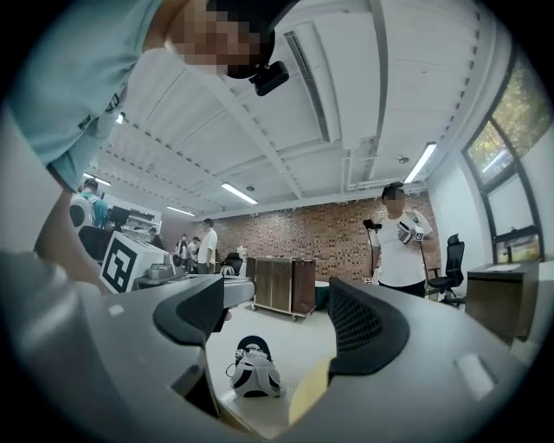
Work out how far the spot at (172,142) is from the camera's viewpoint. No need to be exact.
Around 1.9 meters.

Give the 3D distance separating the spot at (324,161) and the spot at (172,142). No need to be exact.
roughly 3.0 meters

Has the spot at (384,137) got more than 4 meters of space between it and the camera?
No

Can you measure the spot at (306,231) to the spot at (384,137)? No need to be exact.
Straight line: 2.7 meters.

